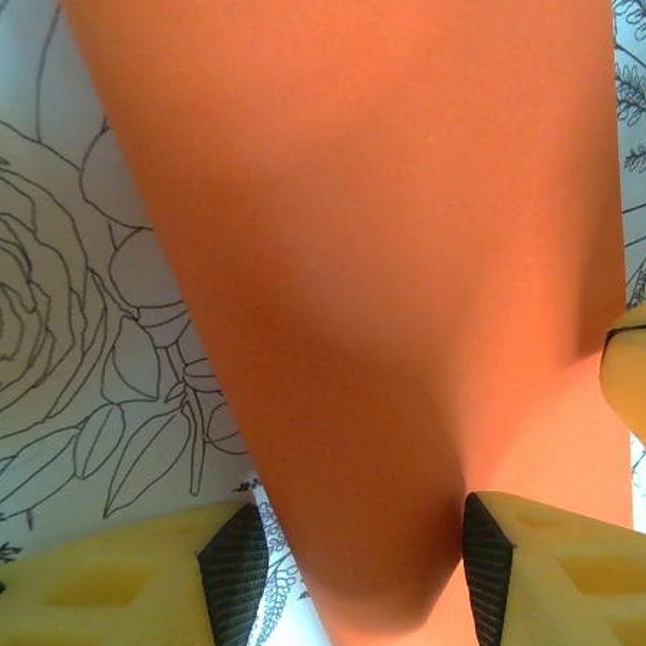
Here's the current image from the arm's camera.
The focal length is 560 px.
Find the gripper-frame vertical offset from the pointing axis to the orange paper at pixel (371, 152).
Up 2.3 inches
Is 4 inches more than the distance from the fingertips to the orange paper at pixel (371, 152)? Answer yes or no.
Yes
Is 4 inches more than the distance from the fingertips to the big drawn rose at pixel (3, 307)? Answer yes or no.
Yes
